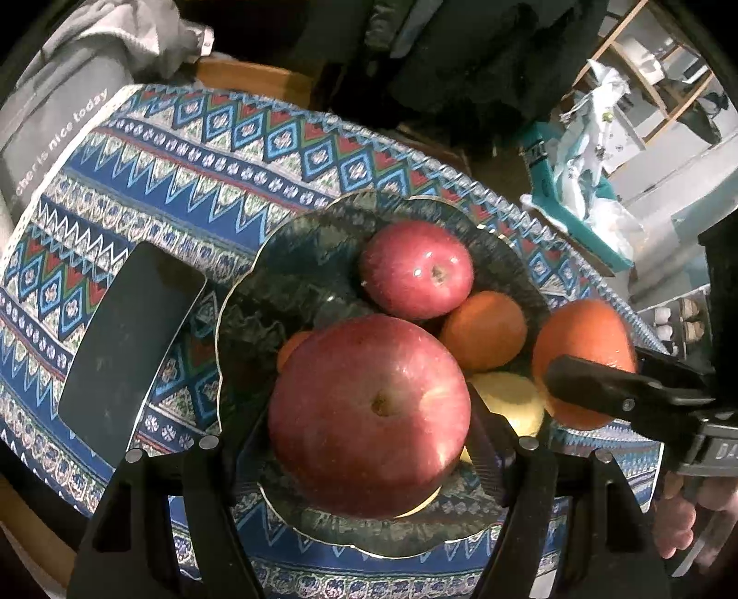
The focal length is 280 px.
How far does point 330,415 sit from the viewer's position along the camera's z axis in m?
0.07

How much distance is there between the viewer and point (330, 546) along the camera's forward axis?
0.470 feet

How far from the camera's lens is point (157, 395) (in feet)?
0.48

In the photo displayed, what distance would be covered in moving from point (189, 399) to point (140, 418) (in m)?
0.04

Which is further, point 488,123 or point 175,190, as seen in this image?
point 488,123

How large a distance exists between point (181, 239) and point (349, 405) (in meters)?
0.19

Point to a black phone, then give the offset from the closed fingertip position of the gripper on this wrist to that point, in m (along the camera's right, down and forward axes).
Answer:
(129,341), offset (-0.163, -0.014, 0.012)

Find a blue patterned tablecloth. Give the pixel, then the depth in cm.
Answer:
(208, 152), 18.9 cm

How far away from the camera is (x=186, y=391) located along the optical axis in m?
0.16

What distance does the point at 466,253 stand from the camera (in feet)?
0.58

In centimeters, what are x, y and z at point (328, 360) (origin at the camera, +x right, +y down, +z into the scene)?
(-1.1, 1.4, 8.0)

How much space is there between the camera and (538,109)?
0.34 metres

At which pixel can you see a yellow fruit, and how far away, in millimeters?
(508, 401), 156 millimeters

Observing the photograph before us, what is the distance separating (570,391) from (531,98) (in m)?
0.53

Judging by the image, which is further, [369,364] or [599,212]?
[599,212]

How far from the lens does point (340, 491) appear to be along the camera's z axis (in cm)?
6.6

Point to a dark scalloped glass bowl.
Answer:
[286,258]

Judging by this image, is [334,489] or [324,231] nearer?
[334,489]

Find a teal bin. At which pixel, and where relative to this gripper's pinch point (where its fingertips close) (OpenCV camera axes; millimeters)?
(577, 231), offset (387, -182, 270)

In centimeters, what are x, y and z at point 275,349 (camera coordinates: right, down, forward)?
(-6.4, 2.6, 18.8)

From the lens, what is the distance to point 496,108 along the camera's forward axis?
15.37 inches

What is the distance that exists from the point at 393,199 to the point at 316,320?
0.334 feet

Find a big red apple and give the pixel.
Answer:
(369, 415)
